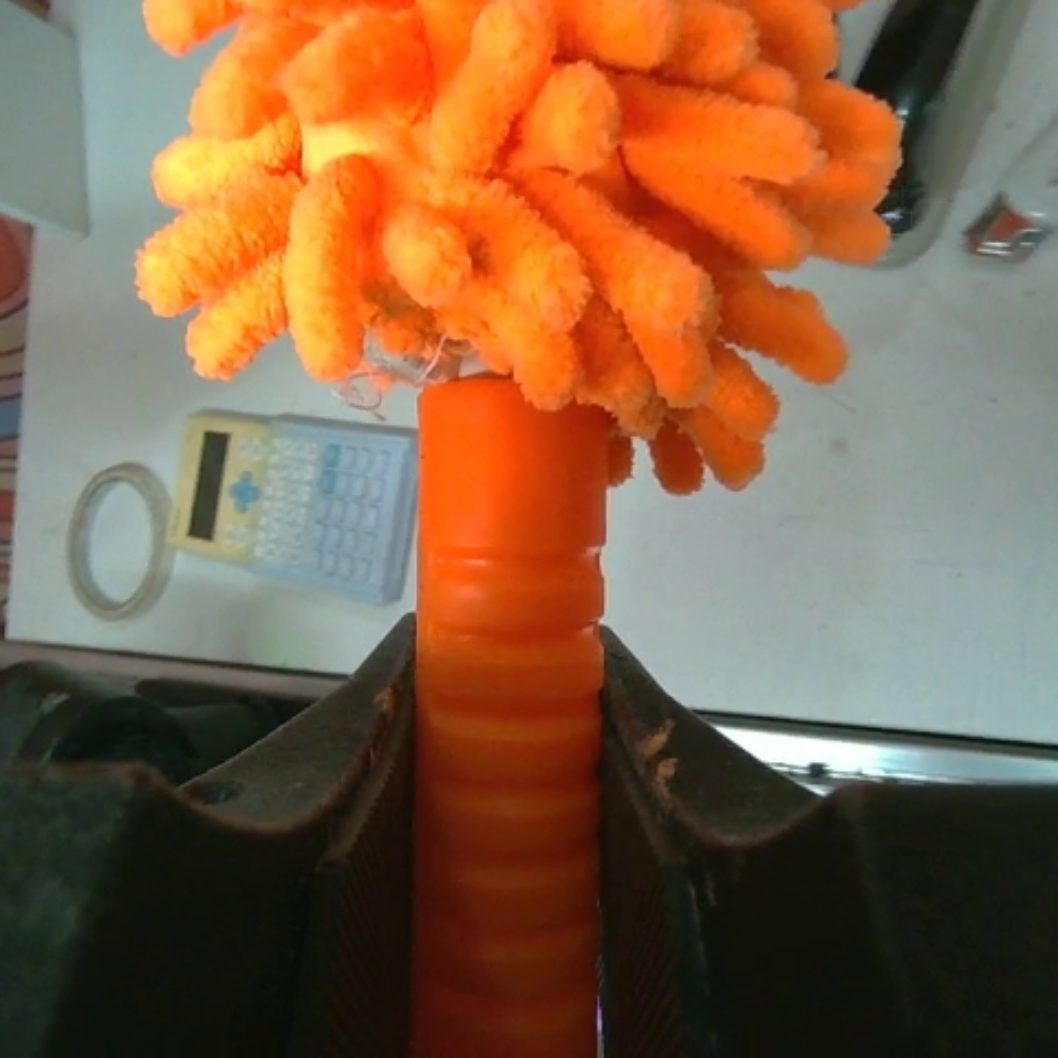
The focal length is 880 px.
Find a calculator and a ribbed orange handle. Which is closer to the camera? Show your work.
Calculator: at (296, 497), depth ≈ 44.0 cm
Ribbed orange handle: at (512, 472), depth ≈ 10.4 cm
Depths: 10.4 < 44.0
Answer: ribbed orange handle
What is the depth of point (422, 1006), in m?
0.107
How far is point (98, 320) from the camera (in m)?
0.563
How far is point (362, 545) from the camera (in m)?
0.417
